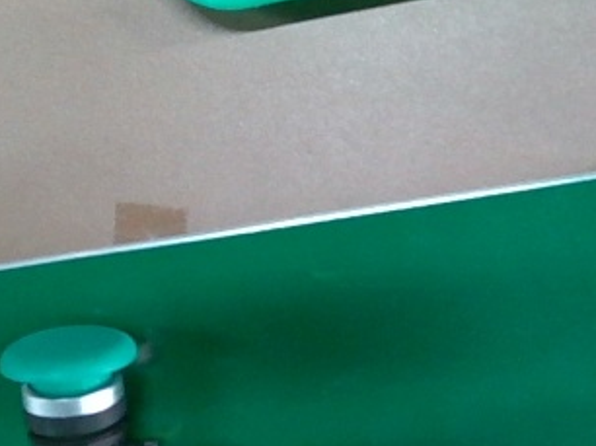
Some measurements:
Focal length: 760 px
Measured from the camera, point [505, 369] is 22.7 centimetres away.
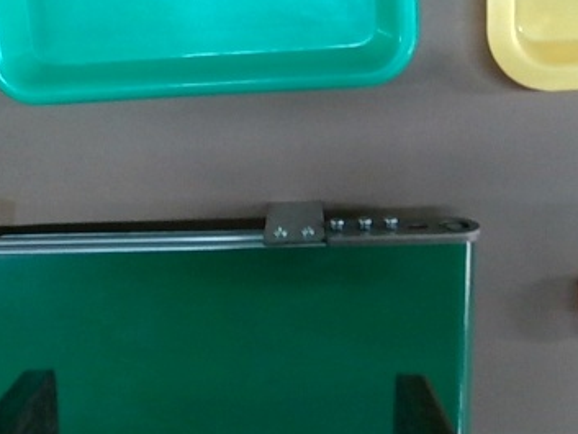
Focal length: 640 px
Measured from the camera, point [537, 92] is 37.4 centimetres away.
